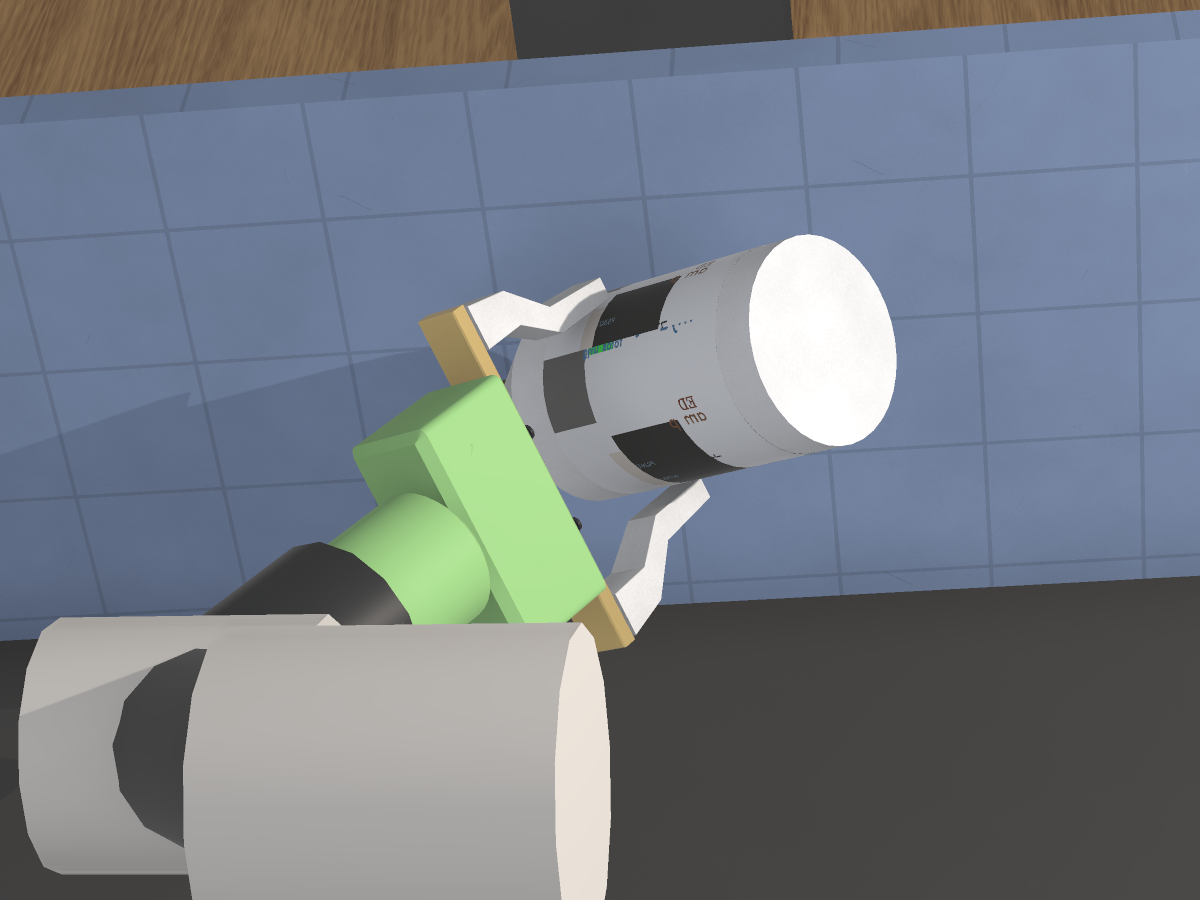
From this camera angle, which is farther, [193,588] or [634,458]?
[193,588]

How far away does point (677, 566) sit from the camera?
47.44 inches

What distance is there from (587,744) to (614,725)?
1.477ft

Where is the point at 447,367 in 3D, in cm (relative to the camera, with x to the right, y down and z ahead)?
(-4.9, -2.7, 102.9)

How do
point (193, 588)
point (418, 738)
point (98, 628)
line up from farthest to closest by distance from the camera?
point (193, 588), point (98, 628), point (418, 738)

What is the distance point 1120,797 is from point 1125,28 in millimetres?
263

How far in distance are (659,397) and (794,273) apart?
2.34 inches

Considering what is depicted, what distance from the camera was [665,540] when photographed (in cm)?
106.6

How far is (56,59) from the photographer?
125.83 inches

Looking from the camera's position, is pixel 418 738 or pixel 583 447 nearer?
pixel 418 738

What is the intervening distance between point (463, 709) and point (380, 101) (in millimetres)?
452

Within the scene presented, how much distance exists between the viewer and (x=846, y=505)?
1184 mm

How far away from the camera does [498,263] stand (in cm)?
113.0

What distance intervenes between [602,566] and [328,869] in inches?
20.91

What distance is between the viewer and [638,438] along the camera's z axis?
3.440ft

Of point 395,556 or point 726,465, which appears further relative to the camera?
point 726,465

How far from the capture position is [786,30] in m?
2.721

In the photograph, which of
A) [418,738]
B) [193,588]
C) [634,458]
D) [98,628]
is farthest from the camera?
[193,588]

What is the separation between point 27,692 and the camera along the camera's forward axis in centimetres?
90.4

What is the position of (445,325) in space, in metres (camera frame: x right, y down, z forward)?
(-0.049, -0.040, 1.020)

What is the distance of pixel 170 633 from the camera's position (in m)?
0.914

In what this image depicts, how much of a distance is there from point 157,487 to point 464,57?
194.8cm

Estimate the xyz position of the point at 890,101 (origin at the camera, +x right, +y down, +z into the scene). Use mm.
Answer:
(99, -118, 1084)
